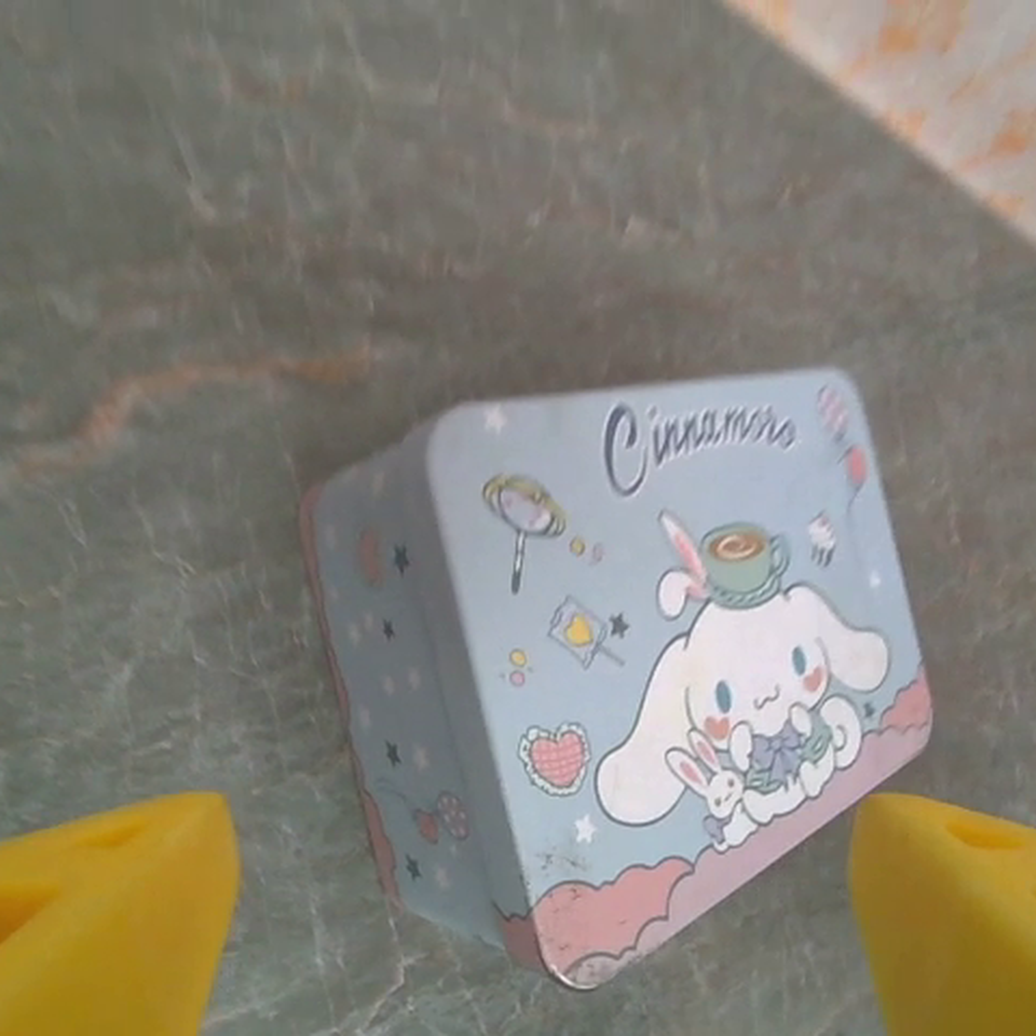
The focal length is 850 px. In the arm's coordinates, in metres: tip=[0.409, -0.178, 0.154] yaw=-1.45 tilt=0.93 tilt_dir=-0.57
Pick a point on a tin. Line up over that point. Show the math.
Tin: at (693, 650)
Where the gripper would land: (157, 770)
Error right in the picture ≈ 0.105 m
Error up in the picture ≈ 0.028 m
Picture right, in the arm's axes = (cos(yaw), sin(yaw)) = (cos(-1.45), sin(-1.45)) = (0.121, -0.993)
Picture up, in the arm's axes = (-sin(yaw), cos(yaw)) = (0.993, 0.121)
Move = error right × picture right + error up × picture up = 0.105 × (0.121, -0.993) + 0.028 × (0.993, 0.121) = (0.041, -0.101) m
Goal = tip + move = (0.409, -0.178) + (0.041, -0.101) = (0.450, -0.279) m
Distance to move = √(0.041² + (-0.101)²) = 0.109 m
Lined up already (within 0.02 m)? 0.109 ≥ 0.02, so no
